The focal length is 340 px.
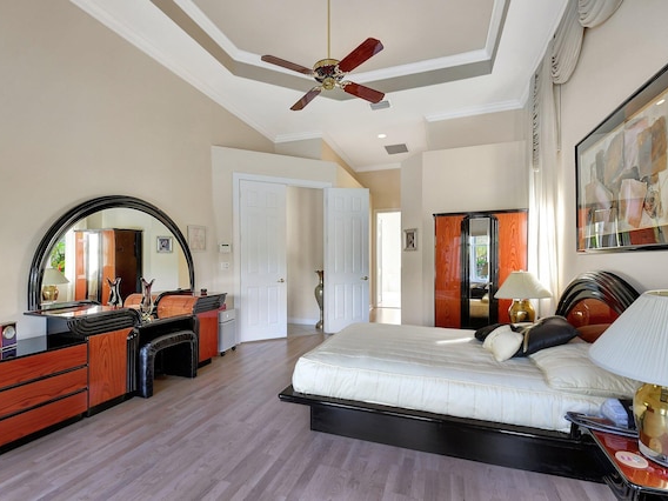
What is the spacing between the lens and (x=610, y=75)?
232 cm

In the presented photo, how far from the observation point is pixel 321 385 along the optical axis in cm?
236

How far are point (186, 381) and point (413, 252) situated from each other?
3420mm

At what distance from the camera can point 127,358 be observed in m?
3.04

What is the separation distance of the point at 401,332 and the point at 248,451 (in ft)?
5.34

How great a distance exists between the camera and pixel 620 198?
2.18m

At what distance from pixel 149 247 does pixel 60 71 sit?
69.6 inches

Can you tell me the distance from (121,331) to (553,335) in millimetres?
3421

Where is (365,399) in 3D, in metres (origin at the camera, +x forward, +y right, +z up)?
(2.27, 0.20, -0.98)

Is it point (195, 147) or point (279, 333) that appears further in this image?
point (279, 333)

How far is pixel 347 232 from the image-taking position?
5.84 m

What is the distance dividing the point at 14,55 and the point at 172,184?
175 cm

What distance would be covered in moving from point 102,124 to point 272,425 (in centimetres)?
317

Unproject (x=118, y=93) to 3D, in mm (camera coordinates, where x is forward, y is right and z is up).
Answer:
(3381, -2172, 1576)

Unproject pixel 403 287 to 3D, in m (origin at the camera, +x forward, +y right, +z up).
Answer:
(5.27, 1.06, -0.57)

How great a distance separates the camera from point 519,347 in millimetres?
2336

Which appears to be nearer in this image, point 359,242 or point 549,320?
point 549,320

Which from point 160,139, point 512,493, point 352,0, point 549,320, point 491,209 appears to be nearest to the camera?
point 512,493

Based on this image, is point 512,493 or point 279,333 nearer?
point 512,493

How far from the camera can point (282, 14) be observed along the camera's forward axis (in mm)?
3323

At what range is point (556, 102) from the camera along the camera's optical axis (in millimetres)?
3240

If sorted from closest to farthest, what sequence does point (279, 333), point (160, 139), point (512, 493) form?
point (512, 493) < point (160, 139) < point (279, 333)

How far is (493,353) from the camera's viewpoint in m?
2.48
